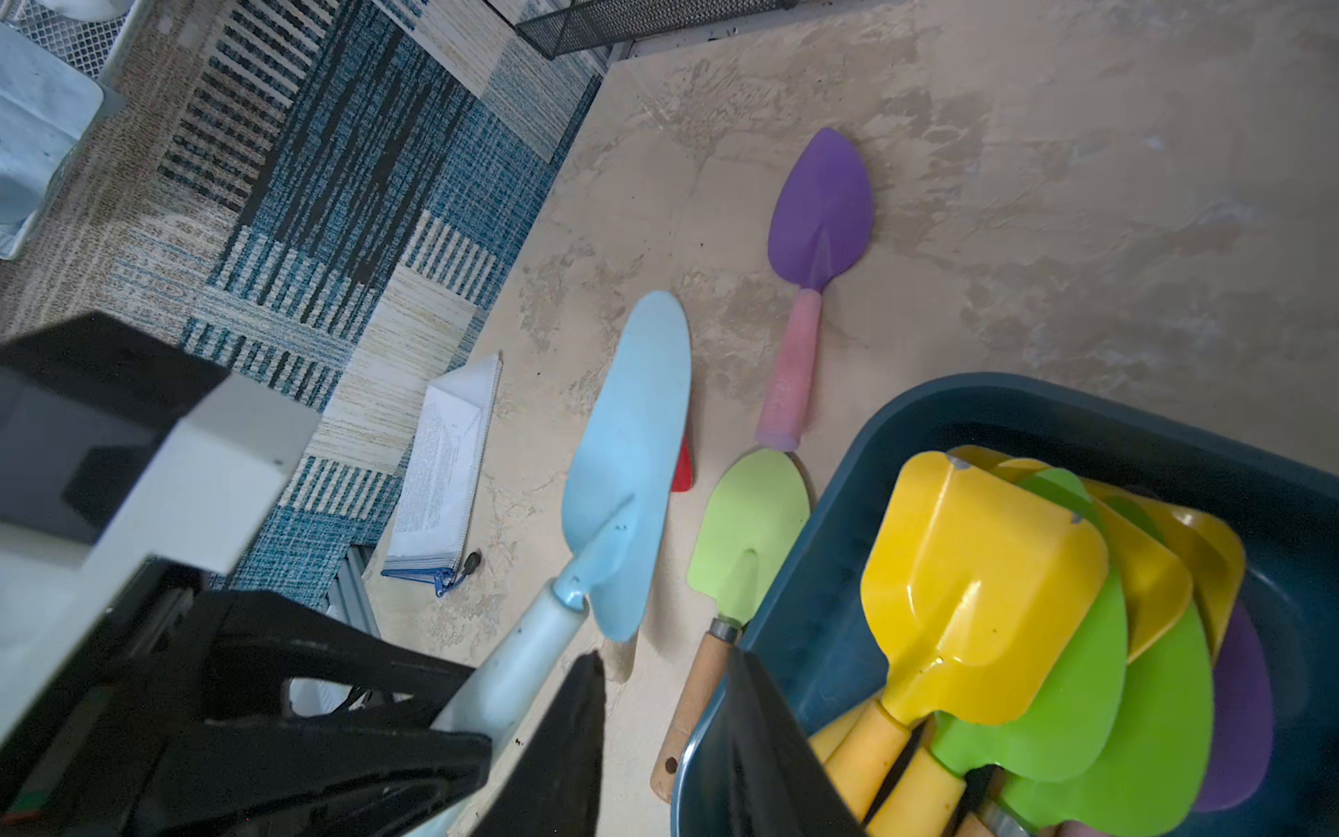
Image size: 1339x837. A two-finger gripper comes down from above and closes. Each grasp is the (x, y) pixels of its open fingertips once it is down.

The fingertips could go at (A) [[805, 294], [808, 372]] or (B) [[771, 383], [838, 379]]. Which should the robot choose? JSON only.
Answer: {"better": "B", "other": "finger_hits_object"}

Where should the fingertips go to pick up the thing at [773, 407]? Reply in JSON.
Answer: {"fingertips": [[761, 375], [852, 364]]}

